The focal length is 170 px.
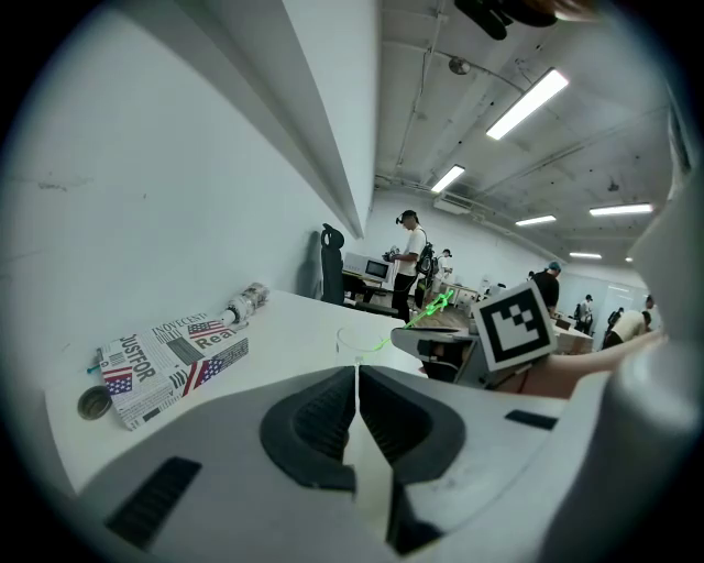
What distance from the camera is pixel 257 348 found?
0.321 metres

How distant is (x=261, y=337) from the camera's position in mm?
364

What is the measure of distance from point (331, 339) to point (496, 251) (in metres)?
5.863

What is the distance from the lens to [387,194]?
4.458 metres

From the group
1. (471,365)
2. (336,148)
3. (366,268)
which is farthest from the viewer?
(366,268)

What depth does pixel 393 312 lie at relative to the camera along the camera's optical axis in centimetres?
93.3

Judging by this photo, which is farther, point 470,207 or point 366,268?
point 470,207

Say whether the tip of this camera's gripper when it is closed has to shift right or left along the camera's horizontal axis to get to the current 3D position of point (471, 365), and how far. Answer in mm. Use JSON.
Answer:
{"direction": "right", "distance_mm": 105}

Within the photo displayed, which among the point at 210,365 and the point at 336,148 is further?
the point at 336,148

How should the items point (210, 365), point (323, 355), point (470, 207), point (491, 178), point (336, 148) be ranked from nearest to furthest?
point (210, 365)
point (323, 355)
point (336, 148)
point (491, 178)
point (470, 207)

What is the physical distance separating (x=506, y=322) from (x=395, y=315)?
84.9 cm

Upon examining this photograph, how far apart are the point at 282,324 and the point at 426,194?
524.3cm

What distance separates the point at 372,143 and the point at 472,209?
3.542m

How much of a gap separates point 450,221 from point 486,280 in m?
2.119

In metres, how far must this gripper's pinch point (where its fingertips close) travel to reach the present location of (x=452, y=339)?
0.107

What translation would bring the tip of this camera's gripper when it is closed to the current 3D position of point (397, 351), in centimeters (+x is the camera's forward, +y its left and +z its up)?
(33.3, -11.4, -14.1)

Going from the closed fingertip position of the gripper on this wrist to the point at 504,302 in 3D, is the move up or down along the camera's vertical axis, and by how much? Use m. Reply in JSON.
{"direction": "up", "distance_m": 0.036}

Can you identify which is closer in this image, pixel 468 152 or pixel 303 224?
pixel 303 224

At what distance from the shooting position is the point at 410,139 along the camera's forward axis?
2.369 m

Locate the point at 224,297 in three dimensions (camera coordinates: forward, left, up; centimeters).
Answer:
(44.2, 40.5, -4.6)

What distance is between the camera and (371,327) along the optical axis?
0.572 meters

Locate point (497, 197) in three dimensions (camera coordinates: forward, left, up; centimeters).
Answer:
(338.0, -389.1, 232.6)

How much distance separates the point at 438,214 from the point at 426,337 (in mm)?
5163

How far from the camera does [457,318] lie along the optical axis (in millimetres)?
3590

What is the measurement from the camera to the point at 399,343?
216mm

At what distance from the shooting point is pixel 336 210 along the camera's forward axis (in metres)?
1.573

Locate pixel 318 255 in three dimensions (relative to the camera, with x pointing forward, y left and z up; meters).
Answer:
(1.369, 0.303, 0.228)
